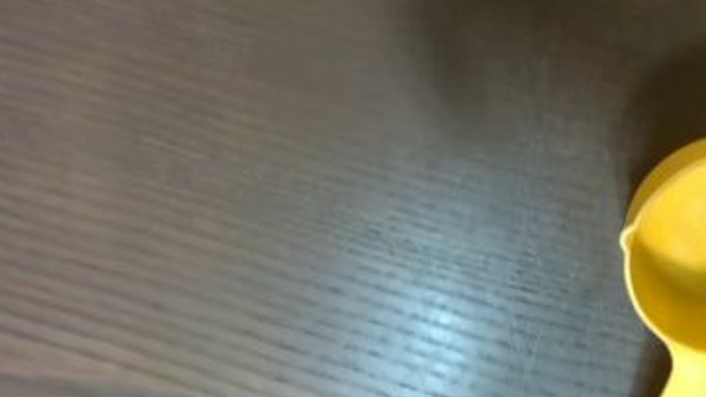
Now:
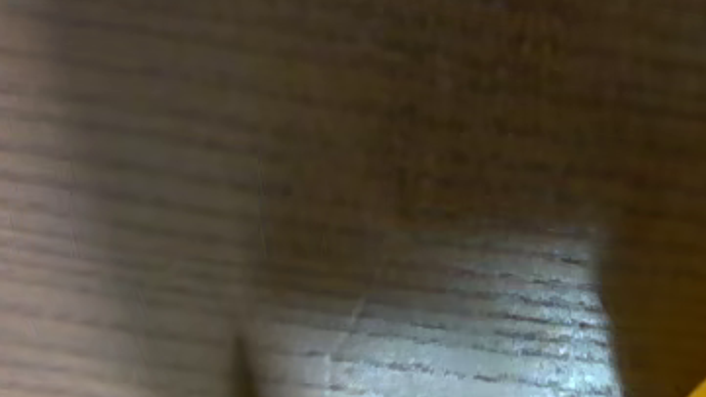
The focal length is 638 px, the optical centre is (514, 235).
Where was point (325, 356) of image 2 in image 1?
[479, 161]
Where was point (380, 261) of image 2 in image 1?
[513, 113]
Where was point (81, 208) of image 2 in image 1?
[388, 75]
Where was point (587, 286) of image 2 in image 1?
[604, 135]
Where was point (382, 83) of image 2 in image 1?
[528, 33]
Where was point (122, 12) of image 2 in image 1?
out of view
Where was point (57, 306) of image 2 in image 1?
[362, 122]
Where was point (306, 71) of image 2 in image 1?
[498, 25]
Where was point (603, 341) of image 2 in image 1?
[610, 165]
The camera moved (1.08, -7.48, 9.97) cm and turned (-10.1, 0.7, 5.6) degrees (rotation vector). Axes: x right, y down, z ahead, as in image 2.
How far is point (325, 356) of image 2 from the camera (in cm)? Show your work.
Same point in image 1: (479, 161)
Lens distortion: small
With the camera's turn undone = (479, 161) rotated by (10.1, -0.7, -5.6) degrees = (457, 48)
Shift in y = 48 − 356 = -308 px
Pixels from centre = 48 − 235 = -187 px
Depth = (focal length × move down − pixels from centre × move ahead) ÷ shift = (638 × (-7.48) − (-187) × 9.97) ÷ (-308) = (-4772.24 − (-1864.39)) ÷ (-308) = -2907.85 ÷ (-308) = 9.4 cm
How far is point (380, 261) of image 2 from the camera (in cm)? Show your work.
Same point in image 1: (513, 113)
Lens distortion: small
With the camera's turn undone = (513, 113) rotated by (10.1, -0.7, -5.6) degrees = (487, -8)
Shift in y = -8 − 261 = -269 px
Pixels from centre = -8 − 235 = -243 px
Depth = (focal length × move down − pixels from centre × move ahead) ÷ shift = (638 × (-7.48) − (-243) × 9.97) ÷ (-269) = (-4772.24 − (-2422.71)) ÷ (-269) = -2349.53 ÷ (-269) = 8.7 cm
